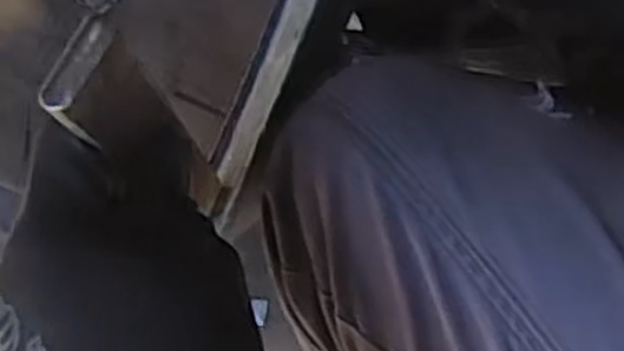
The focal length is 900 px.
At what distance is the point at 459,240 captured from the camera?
1.230ft

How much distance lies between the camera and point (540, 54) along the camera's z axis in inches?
30.15

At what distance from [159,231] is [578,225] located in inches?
6.47

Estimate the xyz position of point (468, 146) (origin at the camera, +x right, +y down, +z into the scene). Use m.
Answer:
(0.067, -0.013, 0.382)

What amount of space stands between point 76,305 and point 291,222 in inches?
6.12

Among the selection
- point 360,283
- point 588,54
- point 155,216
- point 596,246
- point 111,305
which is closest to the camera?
point 111,305

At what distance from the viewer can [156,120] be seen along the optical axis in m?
0.357

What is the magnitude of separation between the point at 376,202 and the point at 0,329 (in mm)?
169

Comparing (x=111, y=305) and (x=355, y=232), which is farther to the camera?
(x=355, y=232)

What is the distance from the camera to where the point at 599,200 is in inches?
14.44

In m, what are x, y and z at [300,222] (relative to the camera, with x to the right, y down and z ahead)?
(-0.005, 0.021, 0.421)

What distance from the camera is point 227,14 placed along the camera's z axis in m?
0.468

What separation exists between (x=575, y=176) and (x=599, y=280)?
0.154ft

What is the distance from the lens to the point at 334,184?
40.9 cm

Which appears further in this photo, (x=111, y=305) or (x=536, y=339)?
(x=536, y=339)

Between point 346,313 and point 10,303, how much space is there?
164 millimetres

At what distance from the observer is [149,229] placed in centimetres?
30.9

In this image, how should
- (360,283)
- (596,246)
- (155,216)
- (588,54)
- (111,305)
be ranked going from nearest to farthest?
(111,305)
(155,216)
(596,246)
(360,283)
(588,54)

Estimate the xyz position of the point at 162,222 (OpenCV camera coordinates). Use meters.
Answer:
(-0.052, 0.016, 0.317)

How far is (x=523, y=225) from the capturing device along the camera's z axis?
362 mm

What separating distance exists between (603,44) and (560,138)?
0.412m

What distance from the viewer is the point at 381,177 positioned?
15.51 inches

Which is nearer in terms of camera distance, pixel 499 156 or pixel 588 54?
pixel 499 156
